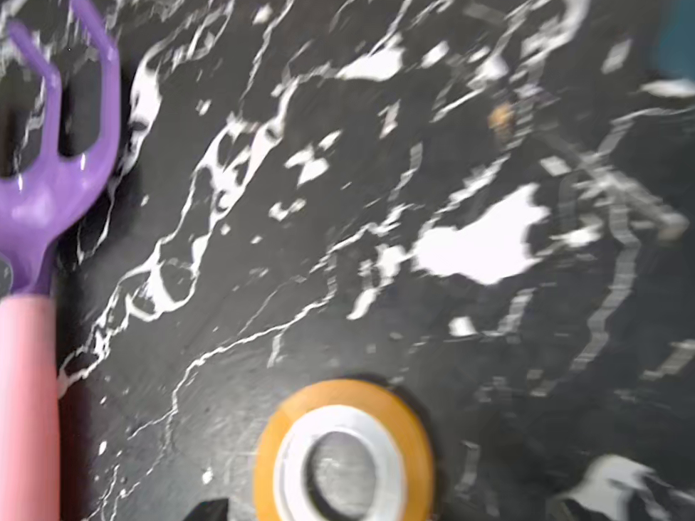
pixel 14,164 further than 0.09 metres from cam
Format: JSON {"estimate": true}
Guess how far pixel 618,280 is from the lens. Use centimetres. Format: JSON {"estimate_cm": 13.3}
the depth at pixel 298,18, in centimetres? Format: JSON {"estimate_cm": 19.0}
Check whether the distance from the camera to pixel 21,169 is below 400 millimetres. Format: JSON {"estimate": true}
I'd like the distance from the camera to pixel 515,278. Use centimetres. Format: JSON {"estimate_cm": 14.3}
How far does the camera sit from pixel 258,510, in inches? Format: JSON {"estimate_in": 5.8}
